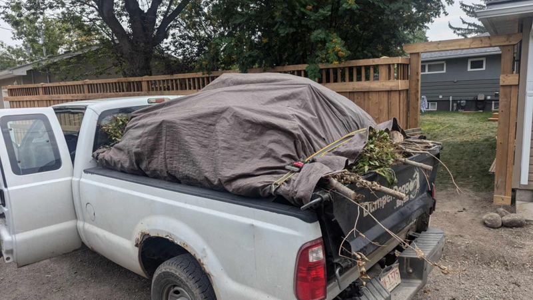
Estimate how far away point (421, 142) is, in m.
3.178
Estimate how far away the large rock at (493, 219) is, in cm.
502.7
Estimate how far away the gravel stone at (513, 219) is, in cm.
497.3
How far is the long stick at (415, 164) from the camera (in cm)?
252.5
